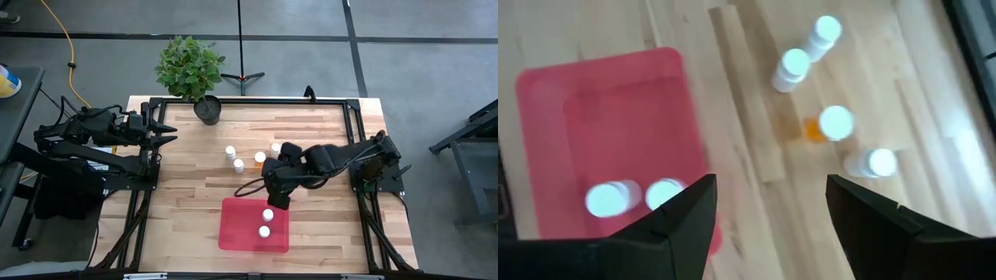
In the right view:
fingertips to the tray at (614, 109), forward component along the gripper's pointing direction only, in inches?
10 in
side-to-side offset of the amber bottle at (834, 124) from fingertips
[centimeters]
9 cm to the right
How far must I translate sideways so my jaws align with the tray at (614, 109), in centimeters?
20 cm to the left
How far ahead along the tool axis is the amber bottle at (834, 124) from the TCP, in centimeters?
21 cm
